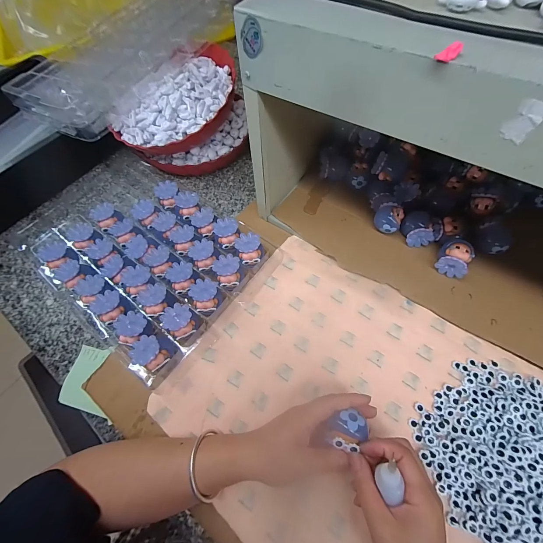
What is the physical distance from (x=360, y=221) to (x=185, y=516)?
450mm

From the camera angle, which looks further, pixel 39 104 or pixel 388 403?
pixel 39 104

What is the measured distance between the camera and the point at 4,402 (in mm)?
1036

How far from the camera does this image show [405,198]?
1.362 feet

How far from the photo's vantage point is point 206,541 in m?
0.28

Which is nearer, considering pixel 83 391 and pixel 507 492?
pixel 507 492

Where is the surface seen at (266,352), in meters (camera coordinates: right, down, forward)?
(-0.007, 0.111, 0.368)

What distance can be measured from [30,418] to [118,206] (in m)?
1.21

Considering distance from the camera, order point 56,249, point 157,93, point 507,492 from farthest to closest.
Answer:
point 157,93, point 56,249, point 507,492

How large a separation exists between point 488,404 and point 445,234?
0.23 m

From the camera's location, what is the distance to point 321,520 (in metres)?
0.28

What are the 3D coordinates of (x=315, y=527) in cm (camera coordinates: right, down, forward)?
(4.5, 26.6, 27.9)

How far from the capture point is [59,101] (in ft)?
1.32

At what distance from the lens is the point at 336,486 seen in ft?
0.95

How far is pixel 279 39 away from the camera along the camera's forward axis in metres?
0.23

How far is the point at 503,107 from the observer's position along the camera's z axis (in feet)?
0.59

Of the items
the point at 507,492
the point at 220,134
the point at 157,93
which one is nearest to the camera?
the point at 507,492

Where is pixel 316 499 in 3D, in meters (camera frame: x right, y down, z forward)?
(0.048, 0.244, 0.288)

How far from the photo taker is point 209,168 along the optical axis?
0.51 metres

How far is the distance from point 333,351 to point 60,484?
0.31m

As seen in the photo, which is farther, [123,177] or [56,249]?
[123,177]

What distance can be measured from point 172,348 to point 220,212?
25.6cm

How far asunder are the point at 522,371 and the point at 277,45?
0.46 m
